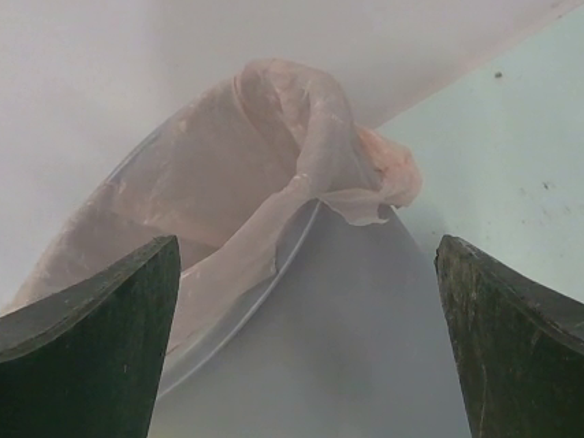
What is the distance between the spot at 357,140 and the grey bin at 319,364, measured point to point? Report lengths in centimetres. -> 11.4 centimetres
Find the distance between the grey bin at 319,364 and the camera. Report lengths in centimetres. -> 26.2 centimetres
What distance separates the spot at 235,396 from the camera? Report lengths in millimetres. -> 256 millimetres
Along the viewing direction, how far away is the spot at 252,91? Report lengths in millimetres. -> 364 millimetres
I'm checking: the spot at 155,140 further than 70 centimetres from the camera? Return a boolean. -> False
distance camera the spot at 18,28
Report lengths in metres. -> 0.640 metres
